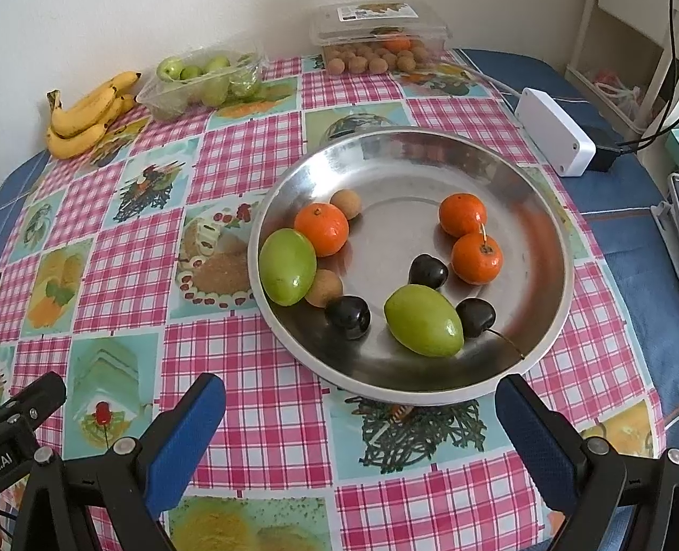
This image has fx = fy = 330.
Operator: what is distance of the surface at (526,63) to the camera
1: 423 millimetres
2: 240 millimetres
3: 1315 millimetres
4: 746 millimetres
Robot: 1: 423 millimetres
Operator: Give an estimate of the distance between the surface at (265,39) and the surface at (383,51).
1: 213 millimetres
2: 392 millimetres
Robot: 1: 213 millimetres
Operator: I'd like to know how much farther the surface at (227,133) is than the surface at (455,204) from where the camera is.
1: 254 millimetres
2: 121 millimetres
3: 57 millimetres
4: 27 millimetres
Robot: 2: 121 millimetres
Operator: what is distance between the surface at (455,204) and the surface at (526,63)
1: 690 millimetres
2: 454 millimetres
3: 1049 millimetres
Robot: 2: 454 millimetres
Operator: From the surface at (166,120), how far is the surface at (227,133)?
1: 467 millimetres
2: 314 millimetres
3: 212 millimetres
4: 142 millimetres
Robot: 4: 142 millimetres
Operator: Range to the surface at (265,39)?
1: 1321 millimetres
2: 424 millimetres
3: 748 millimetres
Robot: 2: 424 millimetres
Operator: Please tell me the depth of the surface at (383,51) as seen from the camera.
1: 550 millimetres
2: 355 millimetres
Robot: 2: 355 millimetres
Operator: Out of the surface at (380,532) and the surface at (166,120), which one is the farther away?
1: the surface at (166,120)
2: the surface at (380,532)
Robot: 1: the surface at (166,120)
